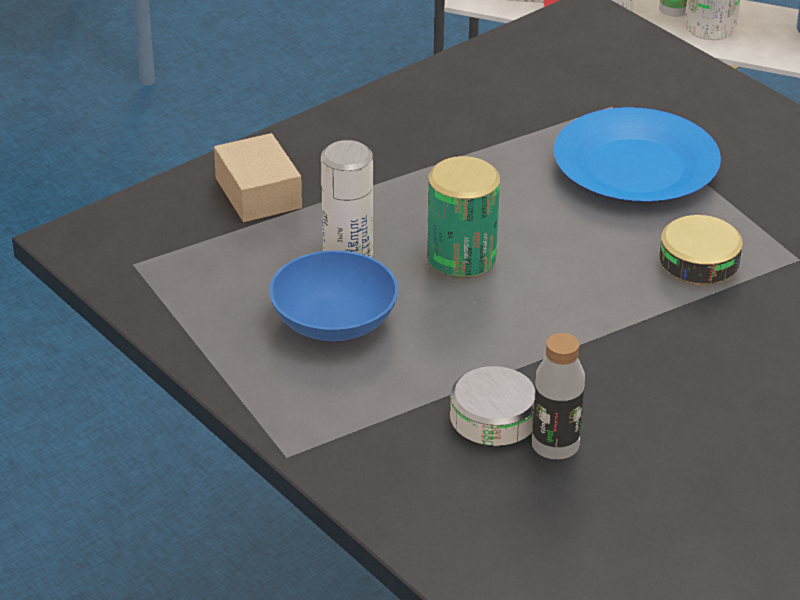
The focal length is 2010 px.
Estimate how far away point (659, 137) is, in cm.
232.3
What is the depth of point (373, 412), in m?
1.954
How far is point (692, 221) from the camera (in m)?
2.147
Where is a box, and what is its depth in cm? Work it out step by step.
Position in the image: (258, 177)
Edge pixels: (221, 186), (295, 168)
Size in pixels = sqrt((295 - 221)^2 + (186 - 168)^2) = 76 px
Physical size ≈ 8.8 cm
Depth = focal length * physical size / size in pixels = 2010 * 8.8 / 76 = 232.7 cm
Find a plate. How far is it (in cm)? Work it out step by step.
Position in the image: (637, 154)
Edge pixels: (554, 154), (719, 154)
Size in pixels = 719 - 554 = 165 px
Physical size ≈ 18.7 cm
Depth = focal length * physical size / size in pixels = 2010 * 18.7 / 165 = 227.8 cm
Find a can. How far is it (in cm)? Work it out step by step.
Position in the image: (493, 406)
Edge pixels: (450, 403), (533, 408)
Size in pixels = sqrt((533 - 450)^2 + (408 - 403)^2) = 83 px
Physical size ≈ 7.9 cm
Depth = focal length * physical size / size in pixels = 2010 * 7.9 / 83 = 191.3 cm
